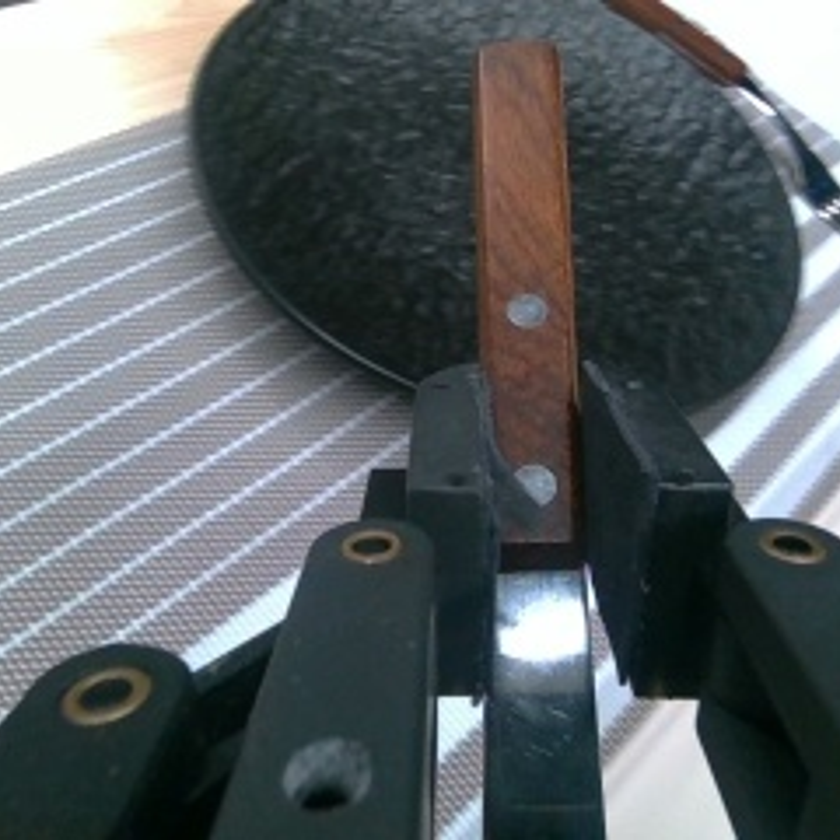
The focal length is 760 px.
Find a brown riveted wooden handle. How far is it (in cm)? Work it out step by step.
Pixel: (523, 253)
Edge pixels: (481, 301), (572, 297)
Apparent size = sqrt((572 - 481)^2 + (301 - 297)^2) = 91 px
Real size: about 1.3 cm
Depth = focal length * real size / apparent size = 760 * 1.3 / 91 = 10.9 cm
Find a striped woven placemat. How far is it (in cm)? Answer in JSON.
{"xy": [43, 446], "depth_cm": 19.0}
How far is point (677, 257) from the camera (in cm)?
26.3
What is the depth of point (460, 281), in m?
0.235
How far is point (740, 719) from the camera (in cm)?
7.1
